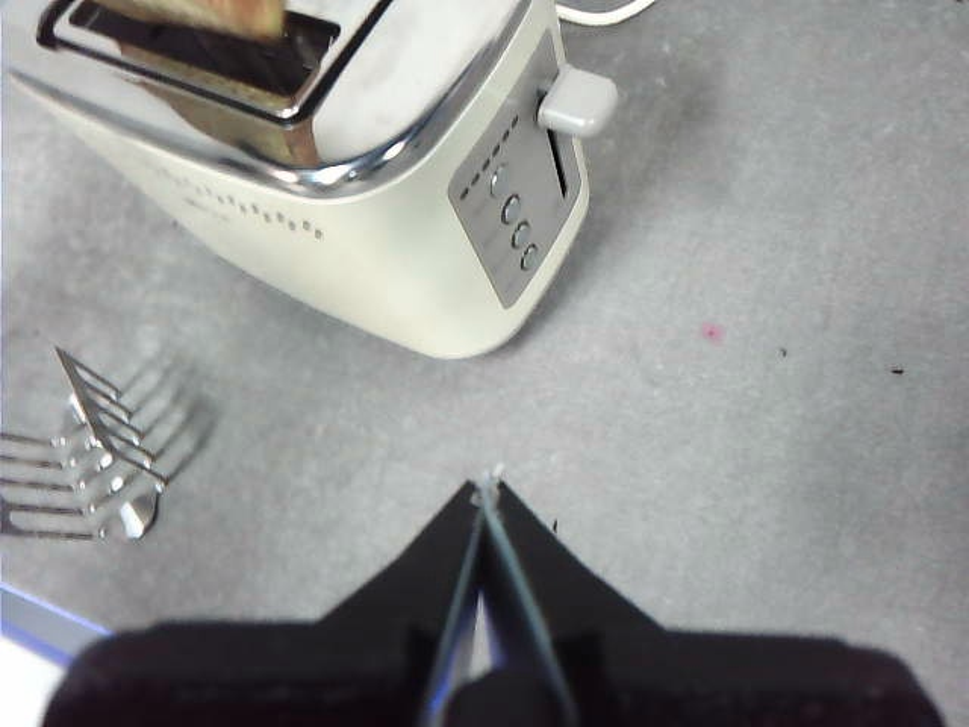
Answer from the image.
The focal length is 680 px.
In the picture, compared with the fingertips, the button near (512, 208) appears higher.
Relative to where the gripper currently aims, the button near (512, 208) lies 0.8 cm to the right and 2.5 cm up.
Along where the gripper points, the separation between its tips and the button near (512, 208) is 19.6 cm.
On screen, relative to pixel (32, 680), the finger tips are higher.
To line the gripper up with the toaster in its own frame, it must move 5.2 cm up.
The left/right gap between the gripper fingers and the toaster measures 3.9 cm to the left.
